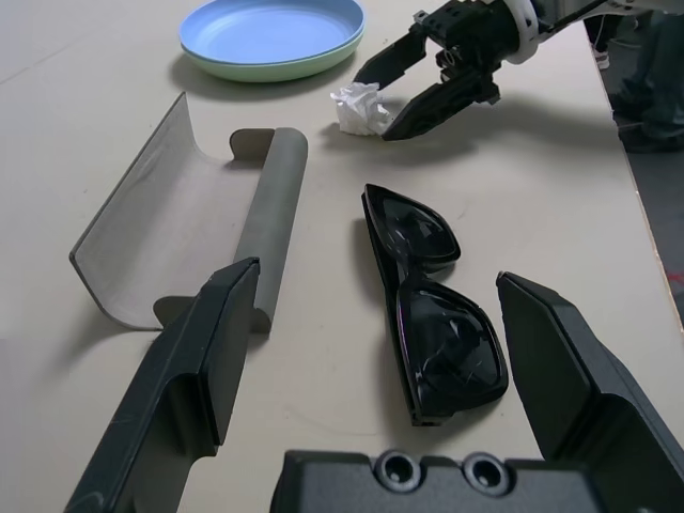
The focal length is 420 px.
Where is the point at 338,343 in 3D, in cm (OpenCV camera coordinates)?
(-0.1, 4.2, 20.9)

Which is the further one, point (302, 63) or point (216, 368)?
point (302, 63)

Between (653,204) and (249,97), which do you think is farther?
(653,204)

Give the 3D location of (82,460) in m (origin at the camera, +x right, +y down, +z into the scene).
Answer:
(-0.108, 0.084, 0.174)

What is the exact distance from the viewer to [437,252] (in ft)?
0.778

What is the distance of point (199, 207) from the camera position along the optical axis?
0.283m

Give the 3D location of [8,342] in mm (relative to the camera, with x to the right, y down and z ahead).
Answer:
(-172, 43, 215)

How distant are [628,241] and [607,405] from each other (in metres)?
0.219

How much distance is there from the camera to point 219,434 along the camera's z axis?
90 millimetres

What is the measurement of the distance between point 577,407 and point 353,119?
29.1 centimetres

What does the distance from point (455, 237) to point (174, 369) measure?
8.23 inches

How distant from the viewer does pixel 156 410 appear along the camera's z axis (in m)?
0.072

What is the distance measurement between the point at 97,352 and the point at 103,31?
1.632 ft

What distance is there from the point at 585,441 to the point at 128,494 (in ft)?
0.275

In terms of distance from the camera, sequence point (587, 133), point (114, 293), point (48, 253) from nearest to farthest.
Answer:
point (114, 293) → point (48, 253) → point (587, 133)

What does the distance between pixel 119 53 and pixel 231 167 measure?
292 millimetres

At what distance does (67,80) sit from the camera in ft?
1.428

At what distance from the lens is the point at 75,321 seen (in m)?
0.223

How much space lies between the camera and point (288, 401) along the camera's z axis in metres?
0.189

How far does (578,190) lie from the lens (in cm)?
28.8

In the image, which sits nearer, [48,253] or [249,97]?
[48,253]

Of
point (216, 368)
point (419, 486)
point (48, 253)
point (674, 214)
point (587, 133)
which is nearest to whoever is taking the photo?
point (419, 486)

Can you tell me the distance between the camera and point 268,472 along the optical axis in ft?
0.553
